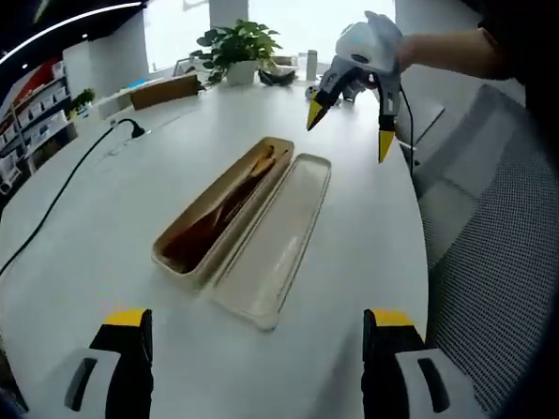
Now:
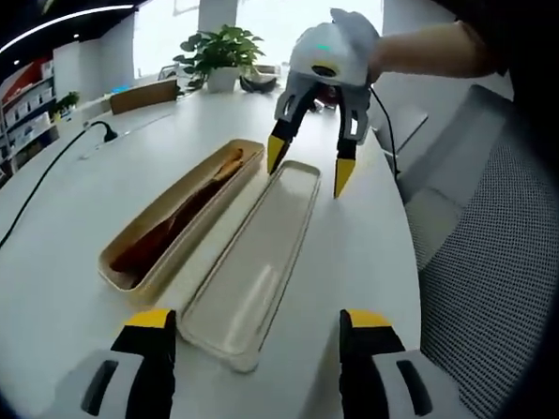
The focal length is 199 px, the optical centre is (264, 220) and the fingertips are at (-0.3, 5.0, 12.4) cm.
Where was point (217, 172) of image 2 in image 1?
[252, 168]
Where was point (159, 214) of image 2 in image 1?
[205, 206]
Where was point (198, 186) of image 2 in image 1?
[236, 181]
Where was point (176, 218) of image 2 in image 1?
[222, 210]
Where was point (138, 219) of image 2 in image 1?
[188, 210]
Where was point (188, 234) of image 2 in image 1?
[235, 226]
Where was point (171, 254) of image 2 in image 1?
[220, 244]
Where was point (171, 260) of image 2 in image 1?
[220, 249]
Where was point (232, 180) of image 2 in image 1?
[268, 176]
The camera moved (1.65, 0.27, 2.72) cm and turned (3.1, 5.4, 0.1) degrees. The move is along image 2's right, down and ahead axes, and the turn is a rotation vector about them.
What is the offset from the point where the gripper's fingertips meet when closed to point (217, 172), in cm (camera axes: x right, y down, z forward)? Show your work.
Same point in image 1: (252, 168)
Lens distortion: too large to triangulate
Depth by eye ≈ 22.8 cm
Right of the camera ≈ -5.7 cm
Down from the camera ≈ -5.8 cm
Offset = (right, down, depth) - fingertips = (-5.7, -5.8, 22.8) - (-0.3, 5.0, 12.4) = (-5.4, -10.8, 10.4) cm
Would closing now pinch that exact spot? no
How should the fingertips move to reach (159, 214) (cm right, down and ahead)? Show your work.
Same point in image 1: (205, 206)
Lens distortion: too large to triangulate
Depth by eye ≈ 16.7 cm
Right of the camera ≈ -9.7 cm
Down from the camera ≈ -0.6 cm
Offset = (right, down, depth) - fingertips = (-9.7, -0.6, 16.7) - (-0.3, 5.0, 12.4) = (-9.4, -5.6, 4.3) cm
Would closing now pinch that exact spot? no
